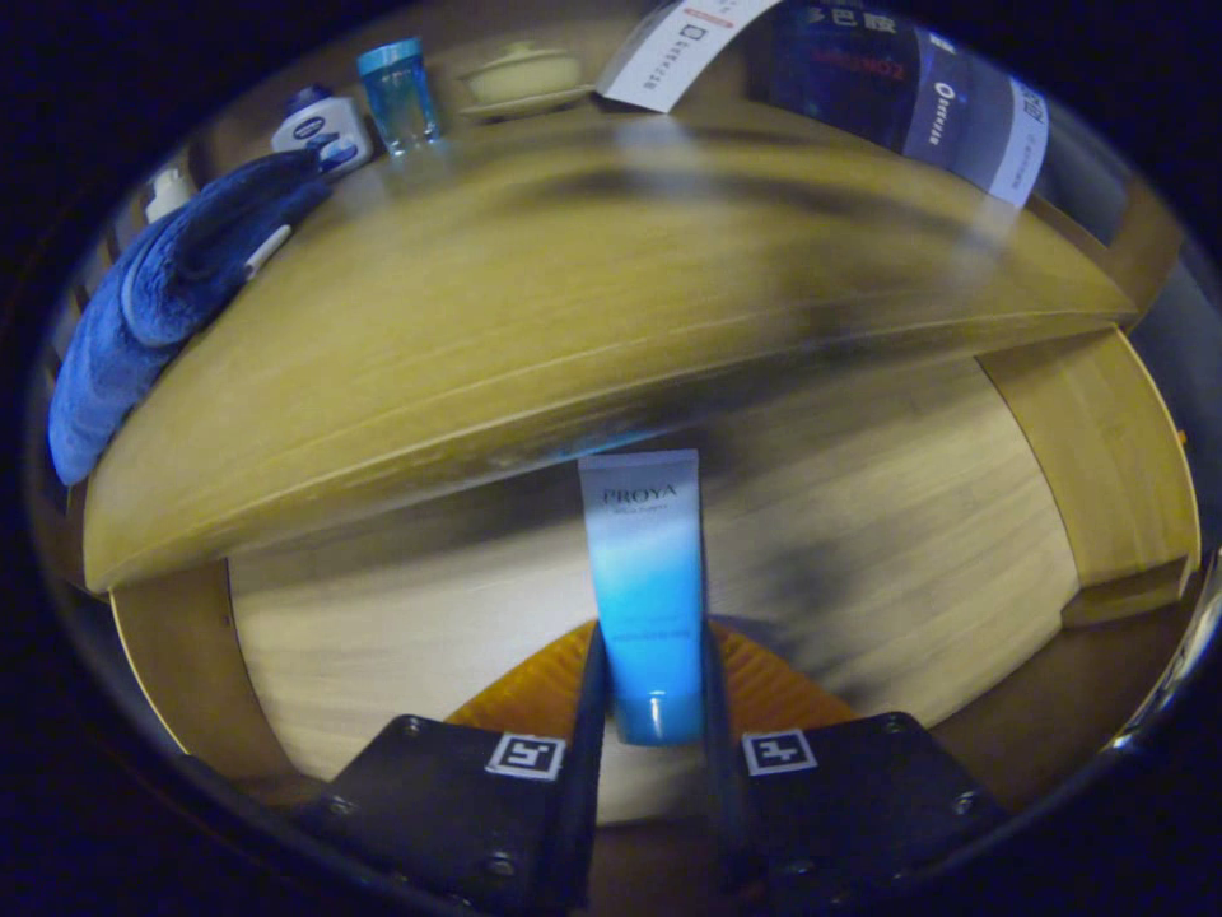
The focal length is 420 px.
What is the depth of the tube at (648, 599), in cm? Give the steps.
Real span ≈ 3.7 cm
Endpoints: (596, 603), (707, 595)
Apparent span = √((707 − 596)² + (603 − 595)²) = 111 px
Depth = focal length × real span ÷ apparent span = 420 × 3.7 ÷ 111 = 14.0 cm
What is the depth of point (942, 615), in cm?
14.0
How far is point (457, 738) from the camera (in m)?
0.063
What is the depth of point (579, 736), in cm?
7.6
